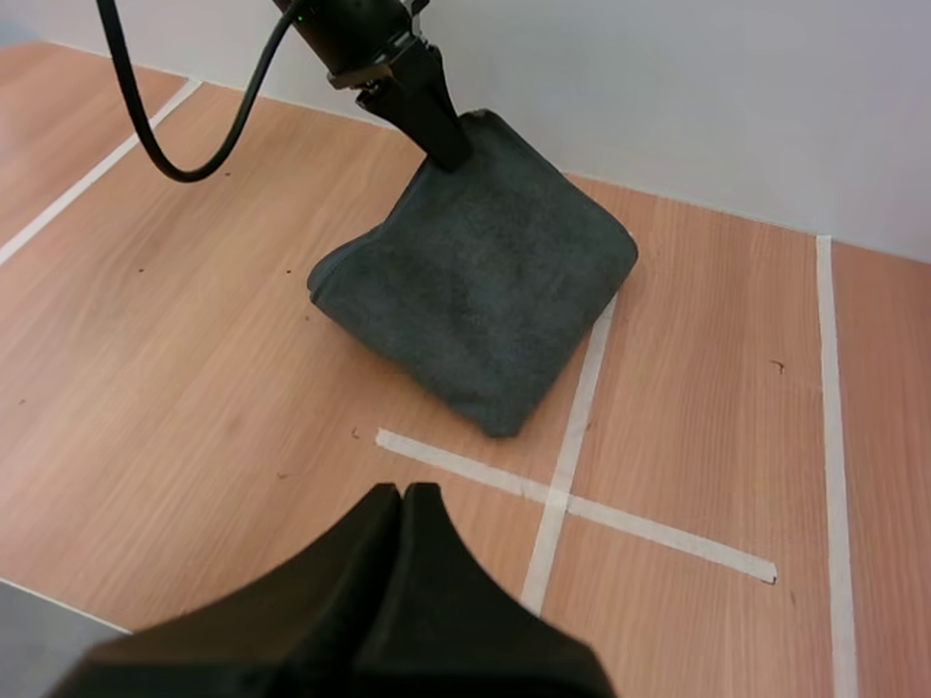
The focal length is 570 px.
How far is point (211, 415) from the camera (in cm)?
35.7
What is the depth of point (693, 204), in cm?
49.3
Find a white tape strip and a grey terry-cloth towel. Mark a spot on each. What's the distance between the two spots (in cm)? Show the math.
White tape strip: pixel (835, 476), depth ≈ 35.4 cm
Grey terry-cloth towel: pixel (489, 269), depth ≈ 37.1 cm
Gap across the image ≈ 25.6 cm
Depth gap = 37.1 - 35.4 = 1.7 cm
Total distance = sqrt(gap across the image^2 + depth gap^2) = sqrt(25.6^2 + 1.7^2) = 25.7 cm
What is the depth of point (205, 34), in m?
0.520
